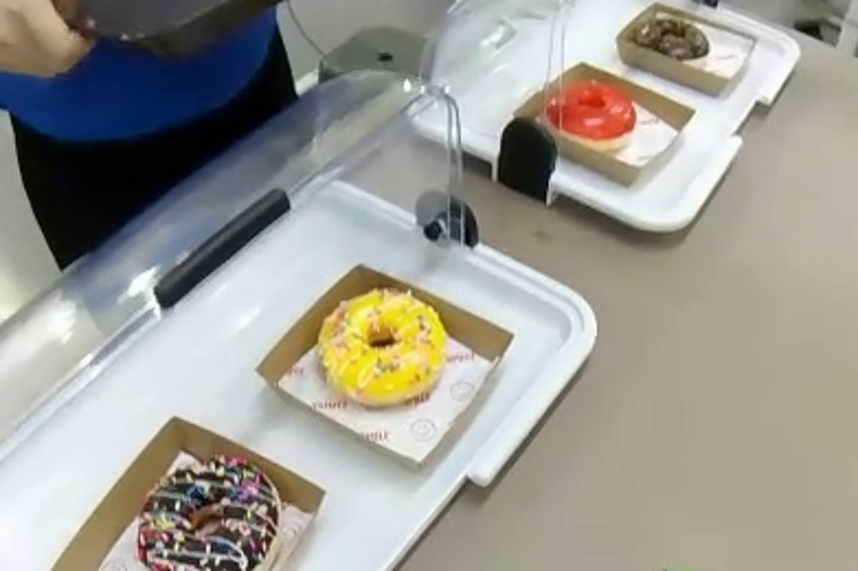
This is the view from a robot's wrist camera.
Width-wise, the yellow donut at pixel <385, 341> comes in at 91 millimeters.
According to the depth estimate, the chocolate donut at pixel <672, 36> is 843 millimeters from the camera.
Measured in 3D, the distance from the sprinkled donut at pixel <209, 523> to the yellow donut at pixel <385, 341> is 193 millimeters.
